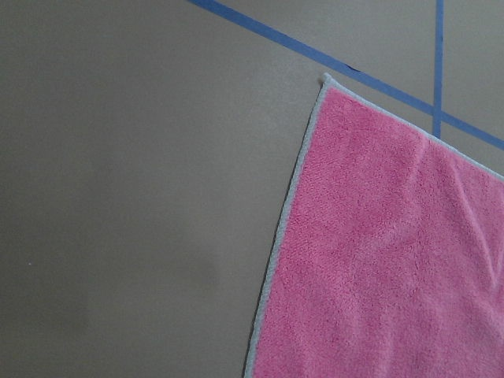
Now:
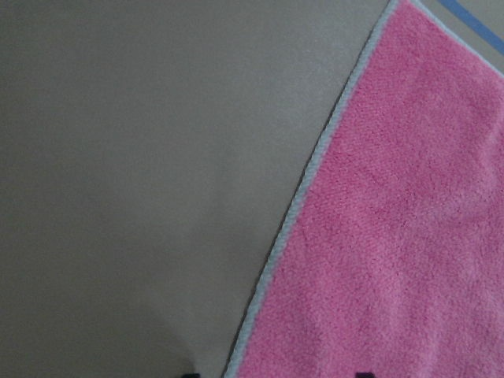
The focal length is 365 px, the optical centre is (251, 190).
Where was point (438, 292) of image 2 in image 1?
[387, 303]
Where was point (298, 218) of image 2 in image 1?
[276, 269]
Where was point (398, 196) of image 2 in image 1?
[346, 238]
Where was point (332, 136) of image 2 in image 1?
[292, 204]
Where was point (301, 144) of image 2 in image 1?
[270, 215]
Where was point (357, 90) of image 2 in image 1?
[305, 166]
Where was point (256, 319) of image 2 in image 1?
[257, 348]
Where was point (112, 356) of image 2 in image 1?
out of view
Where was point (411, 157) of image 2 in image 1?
[352, 206]
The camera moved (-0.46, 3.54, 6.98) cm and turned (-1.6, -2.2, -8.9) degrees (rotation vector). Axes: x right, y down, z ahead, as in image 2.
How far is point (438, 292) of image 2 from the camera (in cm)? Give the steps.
Same point in image 1: (387, 303)
Lens distortion: small
Without the rotation = (387, 303) rotated by (1.6, 2.2, 8.9) degrees = (383, 314)
Shift in x = 383 - 438 = -55 px
Pixels from centre = 383 - 251 = 132 px
Depth = (focal length · move right - pixels from centre · move ahead) / shift = (365 · (-0.46) - 132 · 6.98) / (-55) = (-167.9 - 921.36) / (-55) = -1089.26 / (-55) = 19.8 cm
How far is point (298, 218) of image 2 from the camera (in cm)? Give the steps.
Same point in image 1: (276, 269)
Lens distortion: small
Without the rotation = (276, 269) rotated by (1.6, 2.2, 8.9) degrees = (278, 263)
Shift in y = 263 - 218 = 45 px
Pixels from centre = 263 - 190 = 73 px
Depth = (focal length · move down - pixels from centre · move ahead) / shift = (365 · 3.54 - 73 · 6.98) / 45 = (1292.1 - 509.54) / 45 = 782.56 / 45 = 17.4 cm
